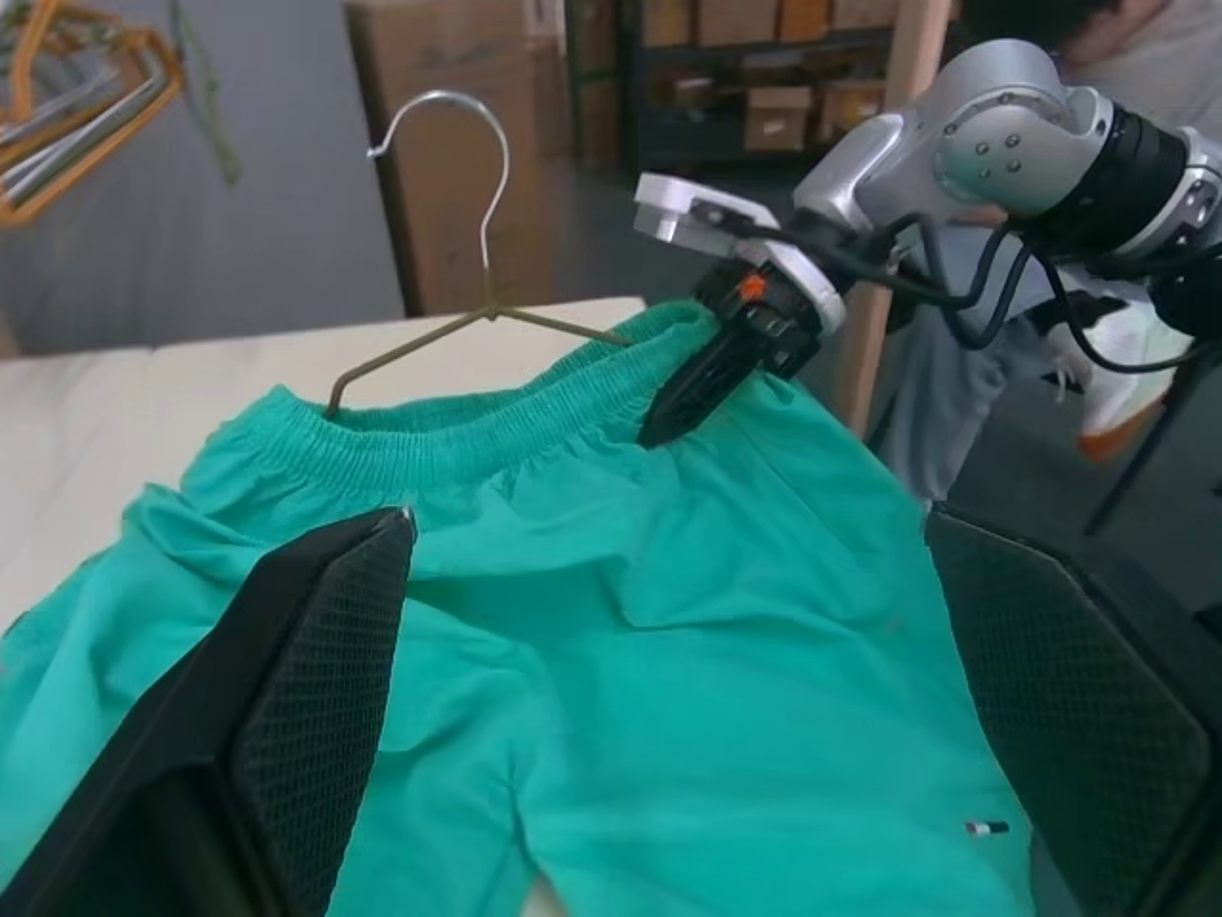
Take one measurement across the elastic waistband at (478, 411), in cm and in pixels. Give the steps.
Physical span ≈ 18.4 cm
Edges: (252, 460), (675, 369)
Span in pixels = √((675 - 252)² + (460 - 369)²) = 433 px
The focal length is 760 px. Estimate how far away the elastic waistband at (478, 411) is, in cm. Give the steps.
Distance = focal length · physical span / span in pixels = 760 · 18.4 / 433 = 32.3 cm
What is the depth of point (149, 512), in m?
0.294
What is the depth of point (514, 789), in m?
0.254
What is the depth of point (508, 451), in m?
0.327
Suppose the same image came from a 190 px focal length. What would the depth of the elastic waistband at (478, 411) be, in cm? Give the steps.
Distance = focal length · physical span / span in pixels = 190 · 18.4 / 433 = 8.1 cm
